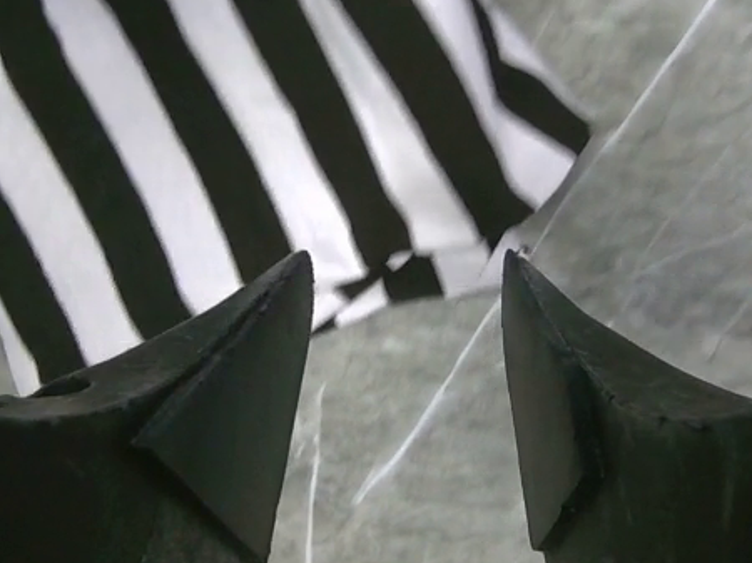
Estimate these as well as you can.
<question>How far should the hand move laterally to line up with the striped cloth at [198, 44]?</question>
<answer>6.4 cm to the left.</answer>
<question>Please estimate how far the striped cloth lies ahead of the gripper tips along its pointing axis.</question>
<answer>7.7 cm.</answer>
